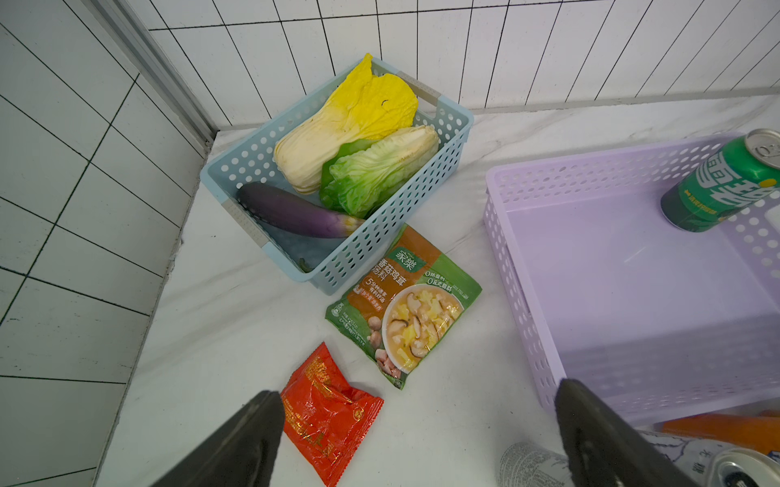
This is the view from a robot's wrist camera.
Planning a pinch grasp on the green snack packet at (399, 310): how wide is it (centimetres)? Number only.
14.3

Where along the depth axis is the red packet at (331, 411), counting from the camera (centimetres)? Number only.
27.1

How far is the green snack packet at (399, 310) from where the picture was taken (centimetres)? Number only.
32.1

